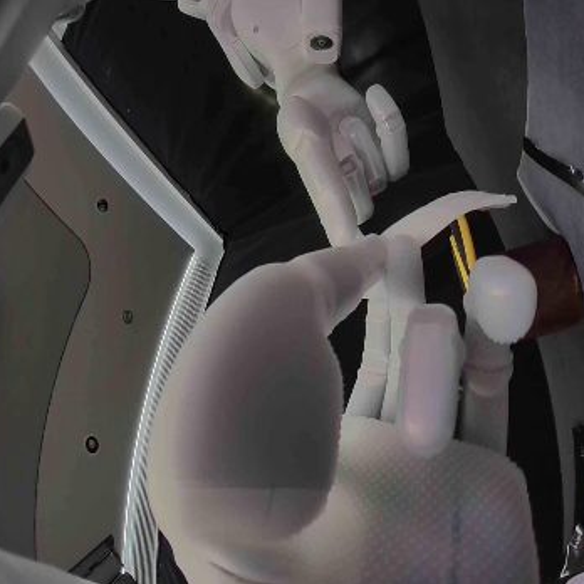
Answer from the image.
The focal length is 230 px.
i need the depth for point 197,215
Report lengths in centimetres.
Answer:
136.0 centimetres
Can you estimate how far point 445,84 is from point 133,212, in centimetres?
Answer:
151.6 centimetres
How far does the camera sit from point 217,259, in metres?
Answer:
1.429 metres
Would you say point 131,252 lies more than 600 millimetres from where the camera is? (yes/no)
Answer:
Yes
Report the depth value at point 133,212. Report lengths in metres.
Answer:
1.180 metres
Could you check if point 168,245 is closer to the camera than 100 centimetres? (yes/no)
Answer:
No
